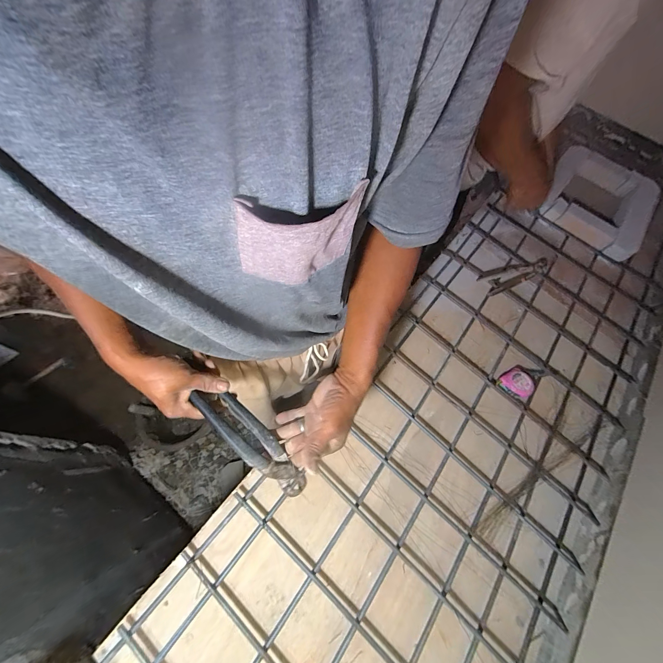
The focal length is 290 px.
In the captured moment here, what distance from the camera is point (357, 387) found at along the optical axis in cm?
38.2

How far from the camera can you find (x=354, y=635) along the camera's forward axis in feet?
1.50

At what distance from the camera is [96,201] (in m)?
0.17

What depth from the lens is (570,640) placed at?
1.501ft

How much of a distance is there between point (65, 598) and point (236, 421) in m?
0.72

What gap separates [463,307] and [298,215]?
66.7 centimetres

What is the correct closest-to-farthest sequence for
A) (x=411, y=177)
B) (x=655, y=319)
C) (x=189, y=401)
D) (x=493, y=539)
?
(x=411, y=177) → (x=189, y=401) → (x=493, y=539) → (x=655, y=319)

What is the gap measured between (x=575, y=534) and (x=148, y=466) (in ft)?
4.13

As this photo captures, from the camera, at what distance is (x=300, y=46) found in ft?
0.40

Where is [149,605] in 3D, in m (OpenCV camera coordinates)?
(-0.284, 0.429, 0.453)

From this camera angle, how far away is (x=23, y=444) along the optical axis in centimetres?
68.8

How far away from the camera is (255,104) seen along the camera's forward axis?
0.14m

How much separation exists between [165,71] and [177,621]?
0.69 meters

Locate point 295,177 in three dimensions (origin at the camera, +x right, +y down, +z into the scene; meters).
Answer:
(-0.021, -0.090, 0.169)

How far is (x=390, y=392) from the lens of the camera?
2.142 feet

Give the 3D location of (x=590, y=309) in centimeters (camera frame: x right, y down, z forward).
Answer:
(69.2, -5.8, 77.5)

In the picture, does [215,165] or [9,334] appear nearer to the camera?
[215,165]

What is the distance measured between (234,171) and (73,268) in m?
0.15

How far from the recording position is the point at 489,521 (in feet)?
1.79

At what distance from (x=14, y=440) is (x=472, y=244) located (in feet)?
4.17

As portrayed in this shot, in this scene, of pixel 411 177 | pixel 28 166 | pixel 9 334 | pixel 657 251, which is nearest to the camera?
pixel 28 166

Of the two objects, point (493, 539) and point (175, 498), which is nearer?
point (493, 539)

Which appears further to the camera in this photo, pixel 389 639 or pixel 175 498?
pixel 175 498
